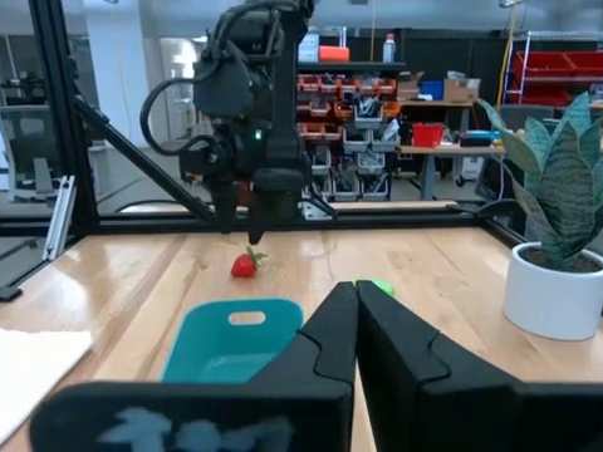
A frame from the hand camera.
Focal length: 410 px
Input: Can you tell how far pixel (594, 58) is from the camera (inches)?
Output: It's about 131.5 inches away.
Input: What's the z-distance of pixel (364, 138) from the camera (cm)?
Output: 222.5 centimetres or so.
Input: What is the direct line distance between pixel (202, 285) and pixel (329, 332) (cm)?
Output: Estimated: 48.6 centimetres.
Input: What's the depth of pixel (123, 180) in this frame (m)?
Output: 3.721 metres, roughly.
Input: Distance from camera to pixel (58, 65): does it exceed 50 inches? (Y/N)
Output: N.
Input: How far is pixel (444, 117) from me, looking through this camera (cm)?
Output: Roughly 355.2 centimetres from the viewpoint.
